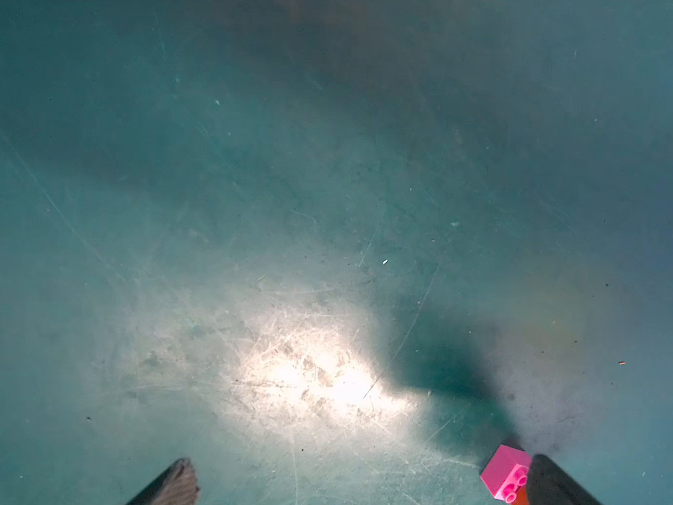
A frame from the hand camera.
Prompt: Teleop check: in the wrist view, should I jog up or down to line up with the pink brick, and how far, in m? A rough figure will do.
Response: 0.16 m down

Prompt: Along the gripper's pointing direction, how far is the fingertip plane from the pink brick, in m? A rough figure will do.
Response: 0.10 m

